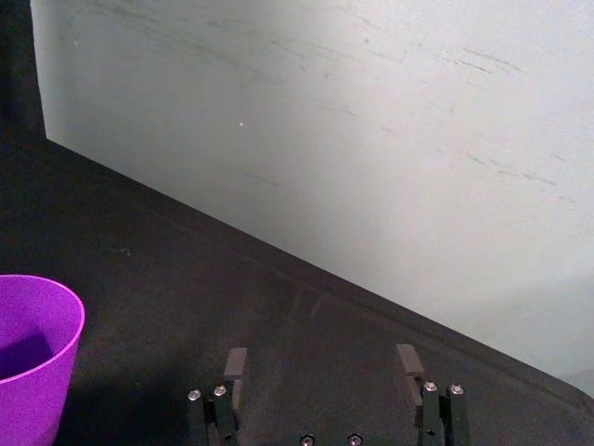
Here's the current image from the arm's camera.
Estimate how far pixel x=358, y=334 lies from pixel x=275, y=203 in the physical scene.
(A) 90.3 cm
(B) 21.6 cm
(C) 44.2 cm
C
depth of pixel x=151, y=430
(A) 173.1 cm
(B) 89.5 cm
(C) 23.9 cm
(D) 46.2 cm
C
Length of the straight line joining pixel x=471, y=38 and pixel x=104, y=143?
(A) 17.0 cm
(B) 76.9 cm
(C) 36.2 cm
B
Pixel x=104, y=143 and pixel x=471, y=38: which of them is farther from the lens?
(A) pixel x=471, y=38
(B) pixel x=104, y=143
B
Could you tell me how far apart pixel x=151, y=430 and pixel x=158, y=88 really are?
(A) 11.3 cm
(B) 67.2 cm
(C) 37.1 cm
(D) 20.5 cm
B
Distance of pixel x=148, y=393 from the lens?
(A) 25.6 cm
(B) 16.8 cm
A
